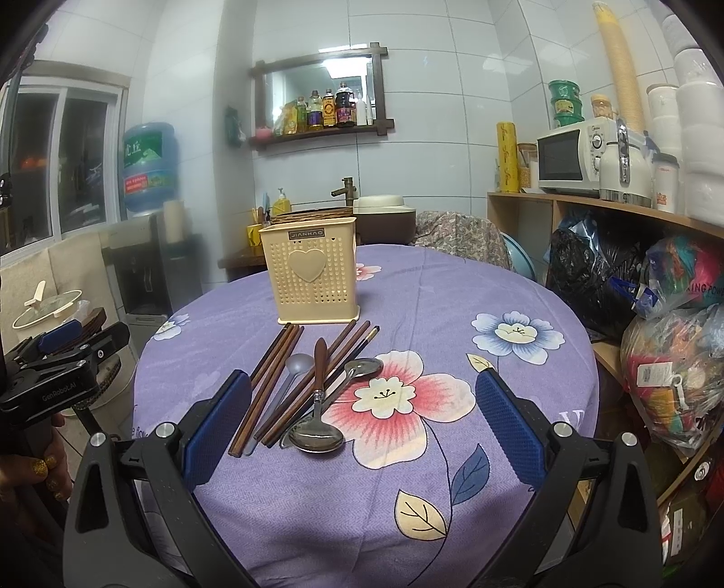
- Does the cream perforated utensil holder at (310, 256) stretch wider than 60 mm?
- yes
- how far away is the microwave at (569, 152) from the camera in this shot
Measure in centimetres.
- Looks like 68.6 cm.
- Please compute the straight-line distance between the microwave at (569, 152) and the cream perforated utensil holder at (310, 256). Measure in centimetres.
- About 96.3 cm, straight-line.
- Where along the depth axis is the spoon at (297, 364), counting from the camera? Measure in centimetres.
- It's about 32.2 cm away.
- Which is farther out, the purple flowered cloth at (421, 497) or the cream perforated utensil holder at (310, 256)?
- The cream perforated utensil holder, I'd say.
